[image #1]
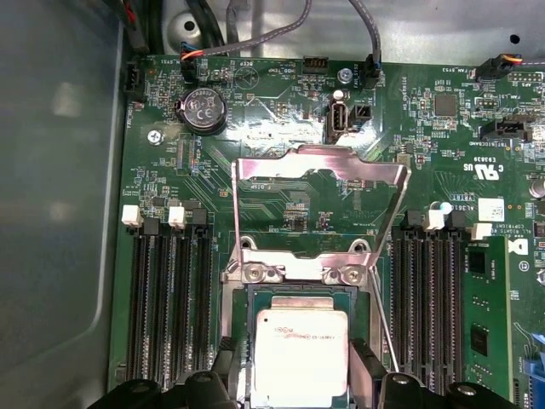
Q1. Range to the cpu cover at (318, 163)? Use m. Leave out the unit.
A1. 0.112

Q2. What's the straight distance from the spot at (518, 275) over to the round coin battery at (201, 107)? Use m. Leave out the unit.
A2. 0.176

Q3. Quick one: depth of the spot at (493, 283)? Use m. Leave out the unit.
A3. 0.138

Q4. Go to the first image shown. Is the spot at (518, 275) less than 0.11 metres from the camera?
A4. Nope.

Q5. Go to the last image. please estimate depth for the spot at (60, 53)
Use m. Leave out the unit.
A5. 0.121

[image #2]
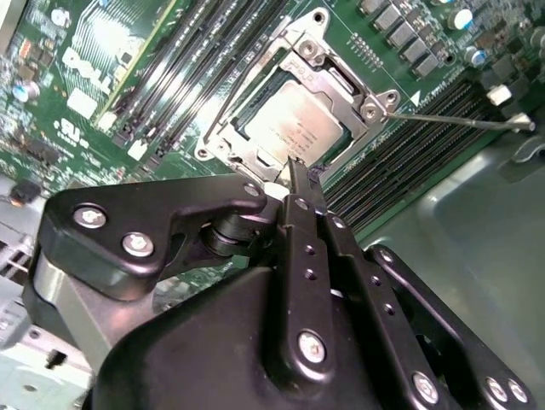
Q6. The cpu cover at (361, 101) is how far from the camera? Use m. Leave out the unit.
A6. 0.179

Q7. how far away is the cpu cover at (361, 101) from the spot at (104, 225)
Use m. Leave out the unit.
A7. 0.148

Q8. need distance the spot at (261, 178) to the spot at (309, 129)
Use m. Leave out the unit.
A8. 0.040

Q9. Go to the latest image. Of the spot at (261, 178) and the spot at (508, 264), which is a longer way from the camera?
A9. spot at (261, 178)

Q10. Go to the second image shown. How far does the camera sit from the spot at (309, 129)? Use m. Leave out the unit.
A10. 0.181

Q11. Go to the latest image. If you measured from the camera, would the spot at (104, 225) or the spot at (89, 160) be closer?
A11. spot at (104, 225)

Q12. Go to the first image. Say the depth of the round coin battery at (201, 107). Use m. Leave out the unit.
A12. 0.163

